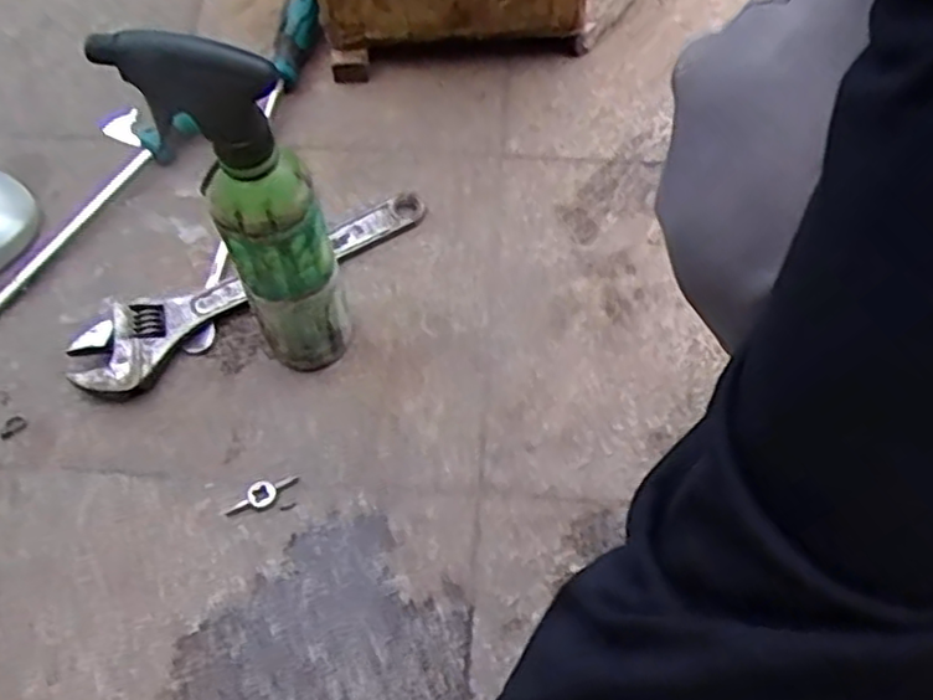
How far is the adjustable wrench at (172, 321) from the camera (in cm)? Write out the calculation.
Opposite edges: (81, 389), (406, 193)
True span parallel to the image plane ≈ 28.6 cm
Span in the image = √((406 − 81)² + (389 − 193)²) = 380 px
Focal length ≈ 840 px
Depth = focal length × true span / span in the image = 840 × 28.6 / 380 = 63.2 cm
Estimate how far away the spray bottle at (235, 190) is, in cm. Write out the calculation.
Opposite edges: (125, 30), (333, 363)
True span parallel to the image plane ≈ 23.7 cm
Span in the image = √((333 − 125)² + (363 − 30)²) = 393 px
Depth = focal length × true span / span in the image = 840 × 23.7 / 393 = 50.7 cm
